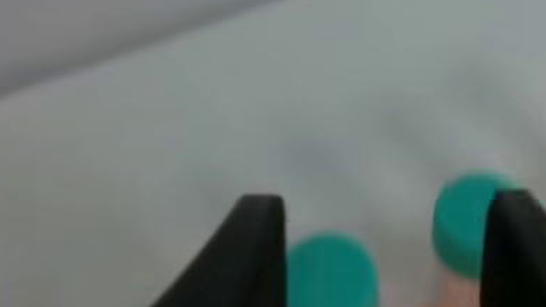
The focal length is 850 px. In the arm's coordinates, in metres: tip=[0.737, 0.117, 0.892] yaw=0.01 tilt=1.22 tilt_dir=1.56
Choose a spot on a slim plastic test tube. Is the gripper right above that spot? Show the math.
Slim plastic test tube: at (328, 302)
Spot straight below the gripper: below the picture
Error right in the picture ≈ -0.008 m
Error up in the picture ≈ 0.025 m
Picture right, in the arm's axes = (cos(yaw), sin(yaw)) = (cos(0.01), sin(0.01)) = (1.000, 0.010)
Picture up, in the arm's axes = (-sin(yaw), cos(yaw)) = (-0.010, 1.000)
Move = error right × picture right + error up × picture up = -0.008 × (1.000, 0.010) + 0.025 × (-0.010, 1.000) = (-0.008, 0.025) m
New position = tip + move = (0.737, 0.117) + (-0.008, 0.025) = (0.729, 0.142) m
Length of the move = √((-0.008)² + 0.025²) = 0.026 m
Lined up (within 0.02 m)? 0.026 ≥ 0.02, so no
